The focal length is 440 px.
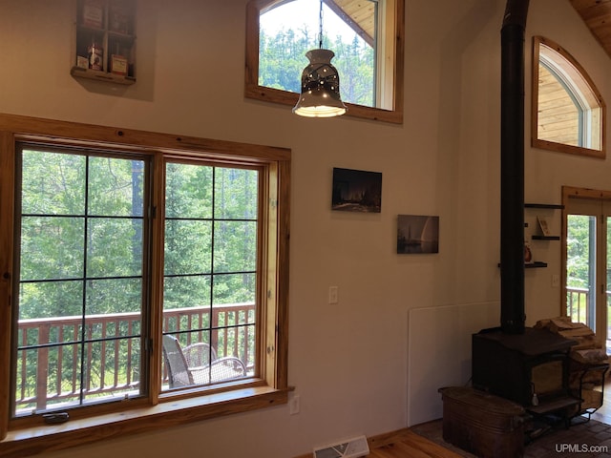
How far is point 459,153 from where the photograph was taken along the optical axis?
3.58 meters

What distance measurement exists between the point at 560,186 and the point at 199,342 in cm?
365

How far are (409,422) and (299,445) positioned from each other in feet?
3.04

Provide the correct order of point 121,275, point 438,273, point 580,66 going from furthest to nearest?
point 580,66 → point 438,273 → point 121,275

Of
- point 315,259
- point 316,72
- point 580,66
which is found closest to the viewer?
point 316,72

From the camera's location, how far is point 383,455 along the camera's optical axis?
115 inches

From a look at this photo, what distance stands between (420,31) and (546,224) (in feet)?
7.08

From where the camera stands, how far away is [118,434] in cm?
230

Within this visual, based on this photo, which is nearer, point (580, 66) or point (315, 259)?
point (315, 259)

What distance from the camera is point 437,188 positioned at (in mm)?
3463

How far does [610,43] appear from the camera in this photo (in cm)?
466

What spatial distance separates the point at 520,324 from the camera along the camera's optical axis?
10.8ft

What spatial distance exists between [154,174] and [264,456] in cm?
182

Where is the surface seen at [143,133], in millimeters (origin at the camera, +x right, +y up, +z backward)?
(-859, 509, -2357)

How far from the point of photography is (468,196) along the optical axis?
3633mm

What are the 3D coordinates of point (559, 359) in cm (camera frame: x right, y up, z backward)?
(179, -92, -312)

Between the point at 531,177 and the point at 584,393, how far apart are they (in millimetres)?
1856

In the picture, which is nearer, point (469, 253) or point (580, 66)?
point (469, 253)

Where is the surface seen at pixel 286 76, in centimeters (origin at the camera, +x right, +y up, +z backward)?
(-12, 99, -289)

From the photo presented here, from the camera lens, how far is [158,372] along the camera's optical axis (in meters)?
2.53

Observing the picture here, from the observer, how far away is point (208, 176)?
8.90 ft

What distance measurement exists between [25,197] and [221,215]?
3.41ft

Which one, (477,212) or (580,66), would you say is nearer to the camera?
(477,212)
